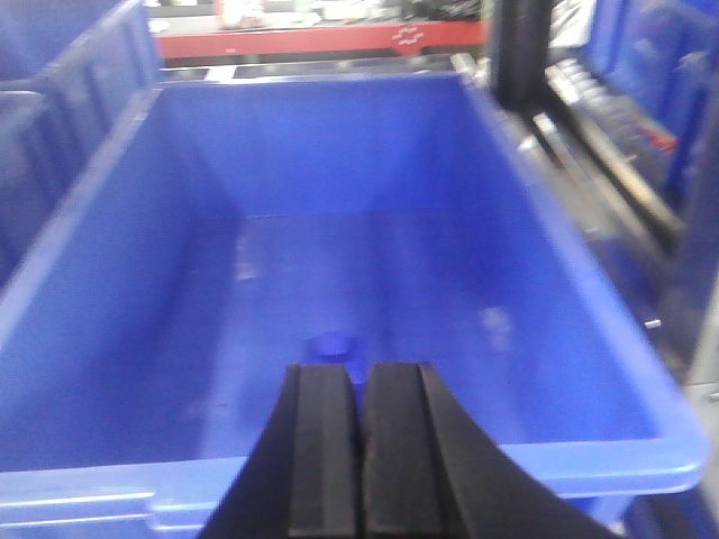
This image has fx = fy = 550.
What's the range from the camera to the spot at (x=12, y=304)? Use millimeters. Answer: I'd say 326 millimeters.
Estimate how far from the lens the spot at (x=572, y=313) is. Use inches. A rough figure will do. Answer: Approximately 13 inches.
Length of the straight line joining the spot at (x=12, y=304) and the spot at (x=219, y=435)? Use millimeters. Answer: 185 millimeters
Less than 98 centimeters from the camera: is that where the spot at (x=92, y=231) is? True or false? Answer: True.
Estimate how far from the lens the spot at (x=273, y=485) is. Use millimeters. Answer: Roughly 76 millimeters.
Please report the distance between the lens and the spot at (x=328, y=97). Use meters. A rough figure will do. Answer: That's 0.60 meters.
